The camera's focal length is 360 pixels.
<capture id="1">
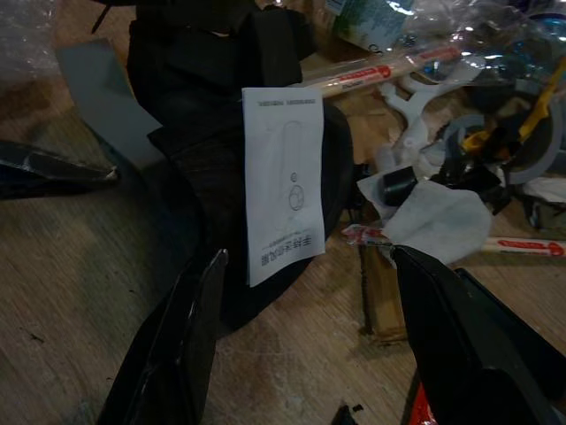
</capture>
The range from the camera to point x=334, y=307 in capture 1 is 7.9 in.
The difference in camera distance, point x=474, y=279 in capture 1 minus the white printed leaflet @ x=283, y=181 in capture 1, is 1.6 in.
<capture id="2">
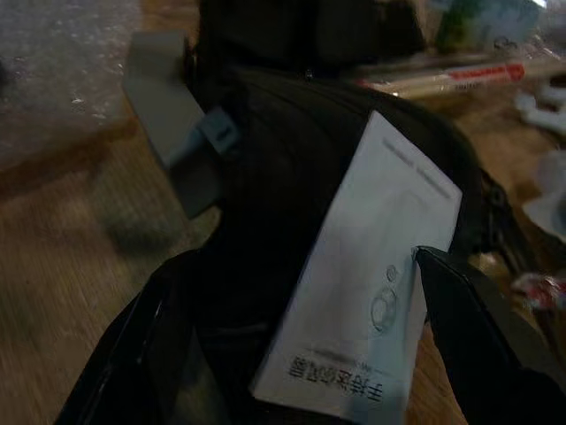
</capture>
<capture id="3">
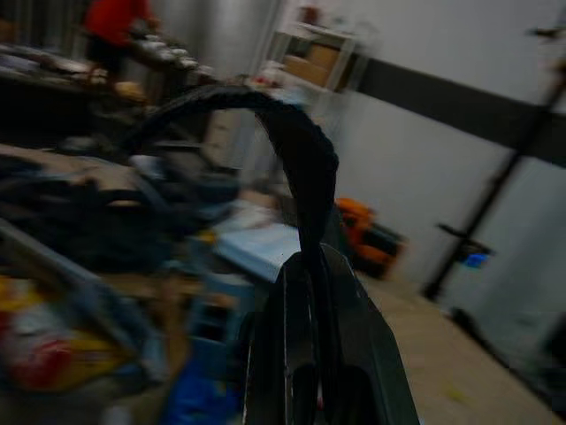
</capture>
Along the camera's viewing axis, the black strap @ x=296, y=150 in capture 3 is 2.9 in out.
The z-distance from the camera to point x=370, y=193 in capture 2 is 4.0 in.
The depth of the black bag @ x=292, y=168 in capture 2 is 3.8 in.
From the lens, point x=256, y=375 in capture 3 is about 2.6 in away.
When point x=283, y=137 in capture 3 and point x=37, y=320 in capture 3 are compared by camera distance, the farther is point x=37, y=320 in capture 3.
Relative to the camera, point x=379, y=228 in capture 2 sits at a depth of 4.0 in.
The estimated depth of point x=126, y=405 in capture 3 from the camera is 10.3 in.
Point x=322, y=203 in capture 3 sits 3.3 in from the camera.
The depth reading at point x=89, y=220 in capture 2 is 6.4 in.
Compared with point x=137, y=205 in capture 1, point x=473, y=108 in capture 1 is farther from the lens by 2.9 in.
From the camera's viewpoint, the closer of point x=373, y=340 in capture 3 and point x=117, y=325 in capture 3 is point x=373, y=340 in capture 3.
